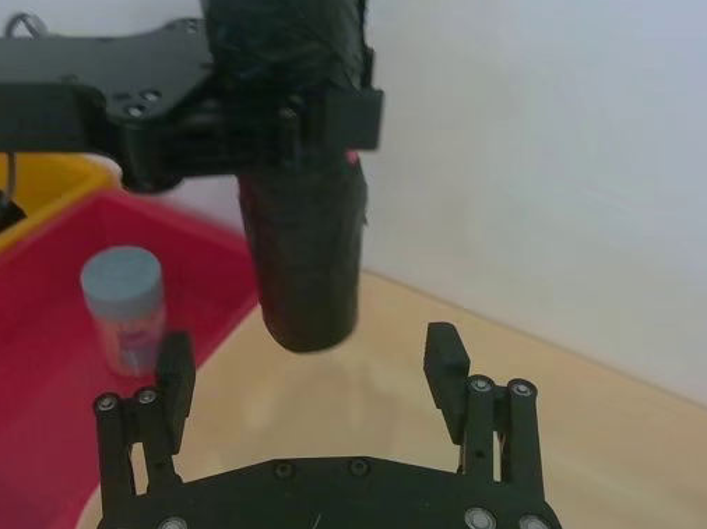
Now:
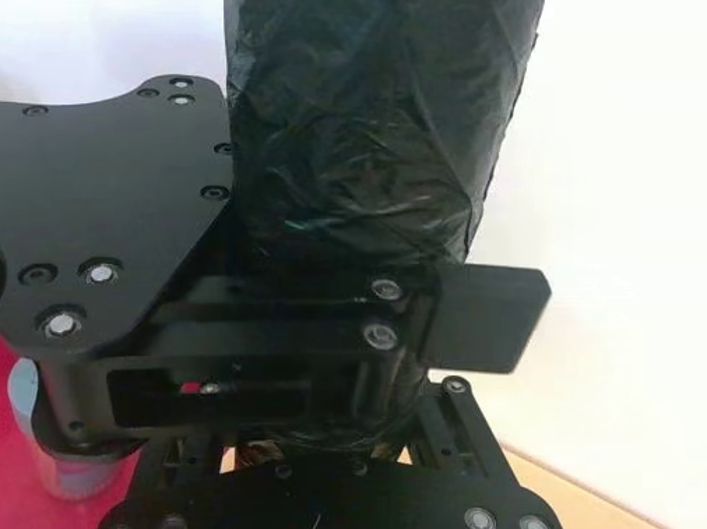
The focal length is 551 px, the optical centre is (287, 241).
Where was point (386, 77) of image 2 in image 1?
out of view
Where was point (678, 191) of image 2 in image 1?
[550, 82]
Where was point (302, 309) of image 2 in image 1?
[250, 107]
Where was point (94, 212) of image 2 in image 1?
[145, 77]
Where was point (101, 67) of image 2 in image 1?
hidden
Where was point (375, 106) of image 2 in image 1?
[273, 0]
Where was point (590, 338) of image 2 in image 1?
[512, 208]
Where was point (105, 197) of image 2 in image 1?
[150, 71]
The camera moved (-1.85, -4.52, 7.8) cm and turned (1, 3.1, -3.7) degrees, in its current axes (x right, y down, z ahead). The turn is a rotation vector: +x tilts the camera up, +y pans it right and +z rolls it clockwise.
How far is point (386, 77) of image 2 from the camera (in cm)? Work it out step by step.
Match in image 1: out of view, so can't triangulate
Depth by eye ~ 7.6 cm
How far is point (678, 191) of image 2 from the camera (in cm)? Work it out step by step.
Match in image 1: (550, 82)
Lens distortion: small
Corrected for the turn = (550, 82) rotated by (-1, -3.1, 3.7) degrees = (522, 112)
Disparity in x = 522 - 678 = -156 px
Pixels from centre = 522 - 287 = 235 px
Depth = (focal length * move right - pixels from centre * move ahead) / disparity = (551 * (-1.85) - 235 * 7.8) / (-156) = (-1019.35 - 1833) / (-156) = -2852.35 / (-156) = 18.3 cm
